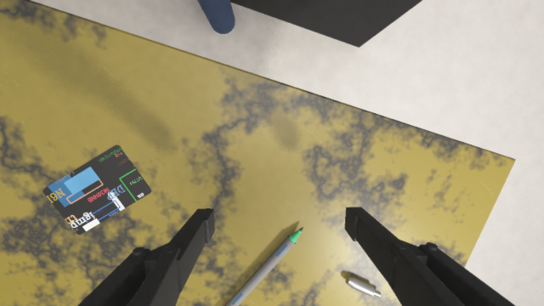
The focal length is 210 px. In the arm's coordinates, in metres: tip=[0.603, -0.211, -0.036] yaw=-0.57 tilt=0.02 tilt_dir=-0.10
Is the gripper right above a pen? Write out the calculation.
Pen: pixel (264, 269)
Where the gripper would land: (275, 193)
Gap right in the picture ~ -0.011 m
Gap up in the picture ~ -0.076 m
Picture right, in the arm's axes = (cos(yaw), sin(yaw)) = (cos(-0.57), sin(-0.57)) = (0.842, -0.540)
Picture up, in the arm's axes = (-sin(yaw), cos(yaw)) = (0.540, 0.842)
Move = gap right * picture right + gap up * picture up = -0.011 * (0.842, -0.540) + (-0.076) * (0.540, 0.842) = (-0.050, -0.058) m
Target = tip + move = (0.603, -0.211) + (-0.050, -0.058) = (0.553, -0.269) m
Length of the move = sqrt((-0.050)**2 + (-0.058)**2) = 0.077 m
Lined up (within 0.02 m)? 0.077 >= 0.02, so no
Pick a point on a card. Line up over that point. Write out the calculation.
Card: pixel (97, 189)
Where the gripper would land: (275, 193)
Gap right in the picture ~ -0.170 m
Gap up in the picture ~ 0.005 m
Picture right, in the arm's axes = (cos(yaw), sin(yaw)) = (cos(-0.57), sin(-0.57)) = (0.842, -0.540)
Picture up, in the arm's axes = (-sin(yaw), cos(yaw)) = (0.540, 0.842)
Move = gap right * picture right + gap up * picture up = -0.170 * (0.842, -0.540) + 0.005 * (0.540, 0.842) = (-0.140, 0.096) m
Target = tip + move = (0.603, -0.211) + (-0.140, 0.096) = (0.463, -0.115) m
Length of the move = sqrt((-0.140)**2 + 0.096**2) = 0.170 m
Already lined up (within 0.02 m)? 0.170 >= 0.02, so no
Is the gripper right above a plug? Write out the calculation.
Plug: pixel (362, 286)
Where the gripper would land: (275, 193)
Gap right in the picture ~ 0.090 m
Gap up in the picture ~ -0.099 m
Picture right, in the arm's axes = (cos(yaw), sin(yaw)) = (cos(-0.57), sin(-0.57)) = (0.842, -0.540)
Picture up, in the arm's axes = (-sin(yaw), cos(yaw)) = (0.540, 0.842)
Move = gap right * picture right + gap up * picture up = 0.090 * (0.842, -0.540) + (-0.099) * (0.540, 0.842) = (0.022, -0.132) m
Target = tip + move = (0.603, -0.211) + (0.022, -0.132) = (0.625, -0.343) m
Length of the move = sqrt(0.022**2 + (-0.132)**2) = 0.134 m
Lined up (within 0.02 m)? 0.134 >= 0.02, so no
